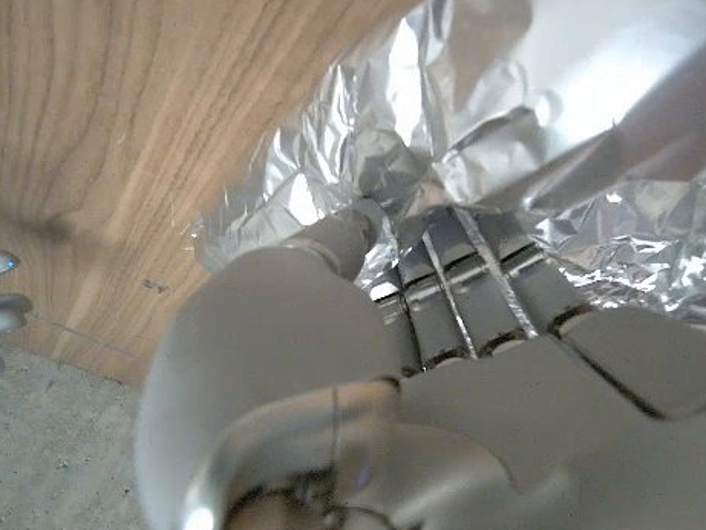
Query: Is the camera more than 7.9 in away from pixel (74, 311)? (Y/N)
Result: Y.
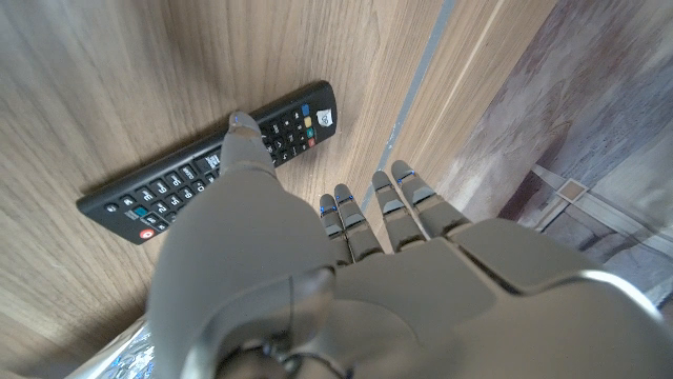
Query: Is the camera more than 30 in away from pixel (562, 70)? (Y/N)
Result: N.
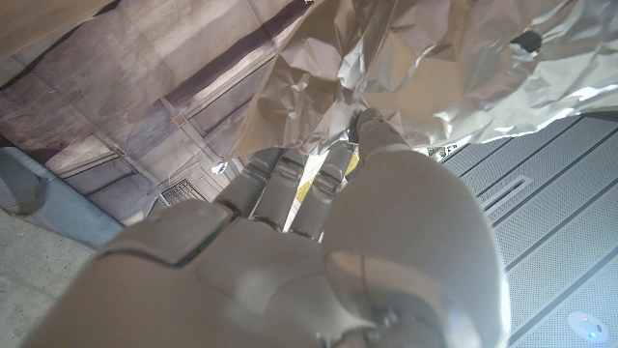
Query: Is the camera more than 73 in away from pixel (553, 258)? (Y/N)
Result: N.
